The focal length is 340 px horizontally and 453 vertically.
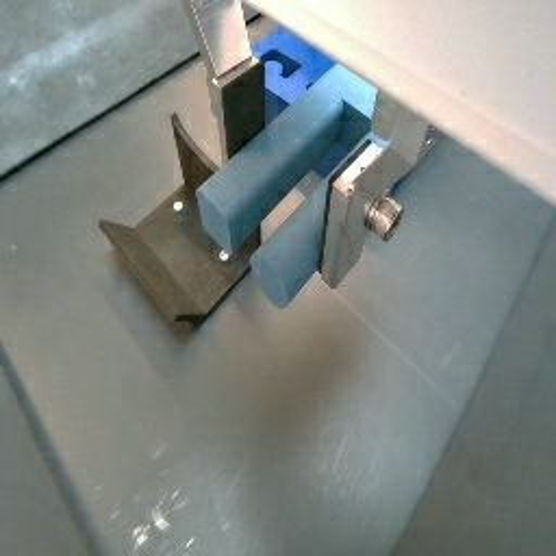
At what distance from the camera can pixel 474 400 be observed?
0.898 feet

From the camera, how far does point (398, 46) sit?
0.07 m

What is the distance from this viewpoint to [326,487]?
0.836 ft

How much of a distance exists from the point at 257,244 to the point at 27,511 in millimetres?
235

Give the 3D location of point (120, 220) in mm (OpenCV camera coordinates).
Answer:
(-168, -48, 377)

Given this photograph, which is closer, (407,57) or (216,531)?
(407,57)

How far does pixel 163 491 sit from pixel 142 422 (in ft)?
0.15

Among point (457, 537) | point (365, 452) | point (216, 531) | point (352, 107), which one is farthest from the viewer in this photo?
point (365, 452)

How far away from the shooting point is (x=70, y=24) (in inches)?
17.26

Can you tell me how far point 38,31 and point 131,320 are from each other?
12.72 inches

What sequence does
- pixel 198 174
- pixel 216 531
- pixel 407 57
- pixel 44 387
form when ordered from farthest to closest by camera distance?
1. pixel 198 174
2. pixel 44 387
3. pixel 216 531
4. pixel 407 57

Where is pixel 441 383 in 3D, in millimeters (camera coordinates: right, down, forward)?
(147, 68, 290)

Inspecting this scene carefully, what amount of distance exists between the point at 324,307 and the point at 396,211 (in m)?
0.22

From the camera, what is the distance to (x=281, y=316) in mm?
321

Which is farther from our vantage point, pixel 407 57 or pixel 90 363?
pixel 90 363

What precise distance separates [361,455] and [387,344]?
81mm

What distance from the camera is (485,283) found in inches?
13.18

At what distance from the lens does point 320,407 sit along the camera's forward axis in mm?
282

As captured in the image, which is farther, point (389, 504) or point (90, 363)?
point (90, 363)

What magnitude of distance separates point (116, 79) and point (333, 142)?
418mm

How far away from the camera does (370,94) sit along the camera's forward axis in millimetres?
158

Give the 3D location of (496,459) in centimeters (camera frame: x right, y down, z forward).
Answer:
(15.5, 9.4, 23.1)

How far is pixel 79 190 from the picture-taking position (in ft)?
1.31
